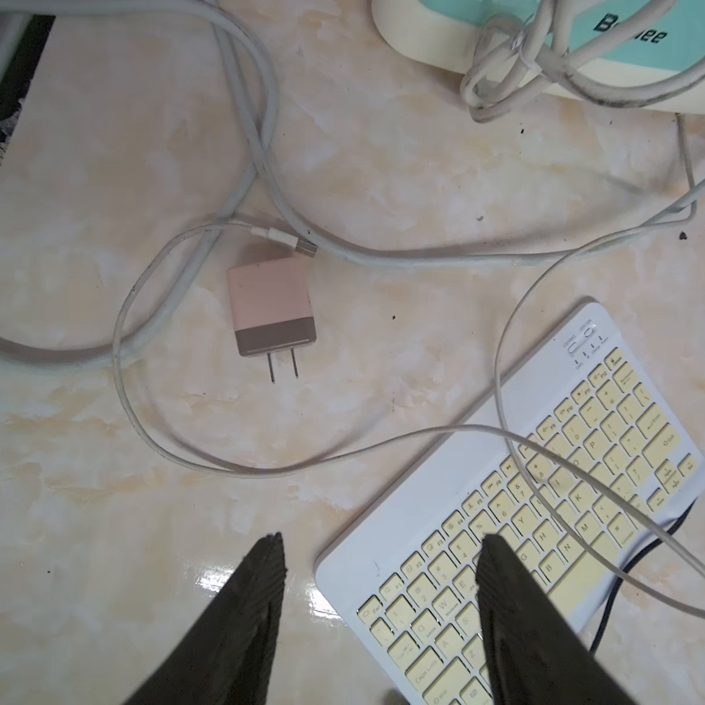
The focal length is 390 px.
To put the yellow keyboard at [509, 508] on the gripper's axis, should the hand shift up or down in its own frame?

down

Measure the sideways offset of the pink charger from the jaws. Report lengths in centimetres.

5.3 left

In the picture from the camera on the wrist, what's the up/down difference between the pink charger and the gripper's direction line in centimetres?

1.0 up

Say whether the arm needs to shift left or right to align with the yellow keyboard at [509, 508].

right

